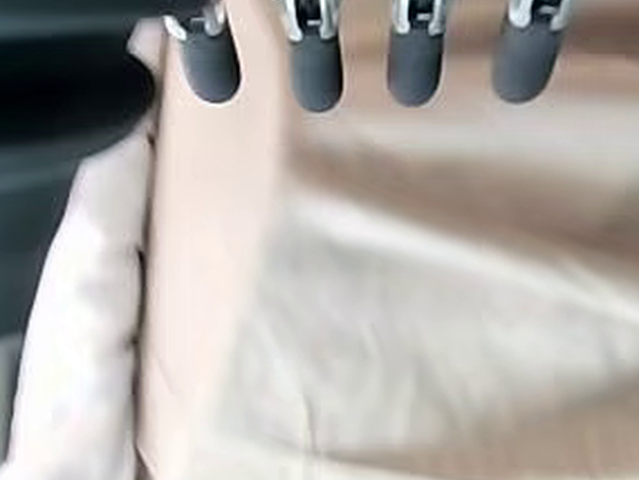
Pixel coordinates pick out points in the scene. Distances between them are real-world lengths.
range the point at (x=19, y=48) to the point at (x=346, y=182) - 259mm
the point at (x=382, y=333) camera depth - 359mm
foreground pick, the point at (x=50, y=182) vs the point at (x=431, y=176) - the point at (x=50, y=182)
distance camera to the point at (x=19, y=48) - 67mm
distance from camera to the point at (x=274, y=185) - 329mm
